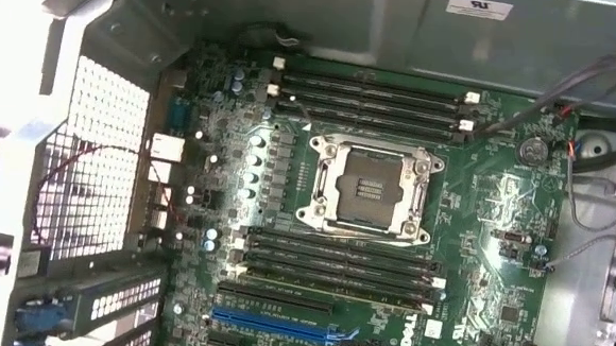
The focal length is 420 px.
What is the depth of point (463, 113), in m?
0.298
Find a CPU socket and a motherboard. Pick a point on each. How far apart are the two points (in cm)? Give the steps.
CPU socket: pixel (369, 193), depth ≈ 32.1 cm
Motherboard: pixel (345, 211), depth ≈ 32.1 cm
Difference across the image ≈ 2.3 cm
Depth difference = 32.1 − 32.1 = 0.0 cm
Straight-line distance = √(difference across the image² + depth difference²) = √(2.3² + 0.0²) = 2.3 cm
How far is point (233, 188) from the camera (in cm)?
32.8
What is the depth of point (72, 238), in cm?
24.1
